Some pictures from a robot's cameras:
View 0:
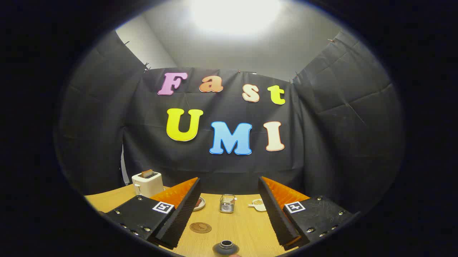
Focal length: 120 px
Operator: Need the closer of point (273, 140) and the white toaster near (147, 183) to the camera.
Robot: The white toaster near (147, 183) is nearer the lens.
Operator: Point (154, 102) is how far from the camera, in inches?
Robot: About 37.7 inches from the camera.
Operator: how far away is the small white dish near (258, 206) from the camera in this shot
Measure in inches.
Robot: It's about 20.0 inches away.
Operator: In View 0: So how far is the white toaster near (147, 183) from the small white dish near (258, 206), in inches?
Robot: Close to 24.9 inches.
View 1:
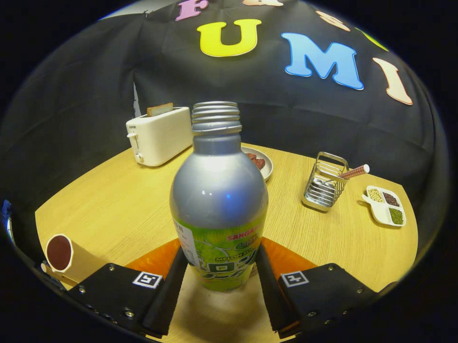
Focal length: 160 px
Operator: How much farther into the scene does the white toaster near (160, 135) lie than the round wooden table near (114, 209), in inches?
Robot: By about 5.3 inches.
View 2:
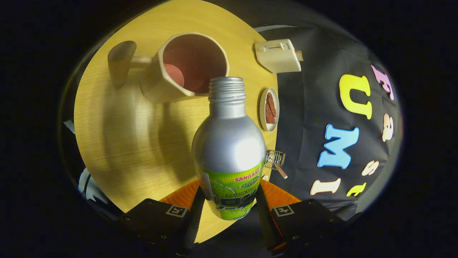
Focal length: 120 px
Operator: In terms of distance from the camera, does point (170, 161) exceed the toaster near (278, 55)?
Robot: no
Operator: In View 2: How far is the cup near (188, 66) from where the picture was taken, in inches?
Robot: About 5.8 inches.
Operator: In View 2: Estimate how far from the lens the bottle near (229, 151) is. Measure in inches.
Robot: Its depth is about 2.9 inches.
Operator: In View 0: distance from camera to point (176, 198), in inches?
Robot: It's 3.4 inches away.
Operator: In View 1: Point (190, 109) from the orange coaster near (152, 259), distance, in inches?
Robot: That's roughly 30.5 inches.
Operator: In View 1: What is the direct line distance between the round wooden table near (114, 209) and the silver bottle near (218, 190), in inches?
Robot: They're about 14.0 inches apart.
